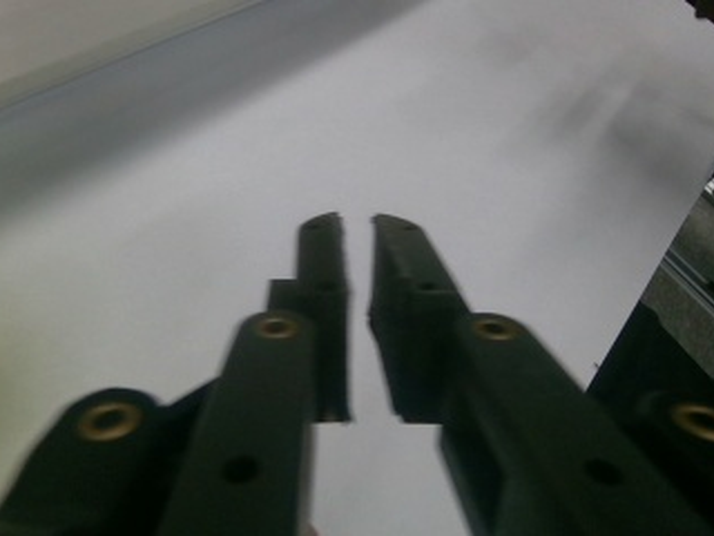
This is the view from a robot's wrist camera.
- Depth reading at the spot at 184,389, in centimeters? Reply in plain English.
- About 17.6cm from the camera.
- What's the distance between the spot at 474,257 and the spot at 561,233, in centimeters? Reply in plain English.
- 6.7cm or so.
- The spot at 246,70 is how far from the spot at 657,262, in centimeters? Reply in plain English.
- They're about 26.7cm apart.
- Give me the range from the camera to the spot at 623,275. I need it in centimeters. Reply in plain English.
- Around 29.1cm.
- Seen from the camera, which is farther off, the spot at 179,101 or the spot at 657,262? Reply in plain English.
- The spot at 657,262 sits farther back.
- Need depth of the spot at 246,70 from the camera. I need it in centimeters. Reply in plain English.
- It's about 25.4cm away.
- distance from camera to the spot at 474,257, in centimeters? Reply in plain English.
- It's about 25.6cm away.
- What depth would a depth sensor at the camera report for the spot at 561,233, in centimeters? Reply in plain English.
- Depth: 28.7cm.
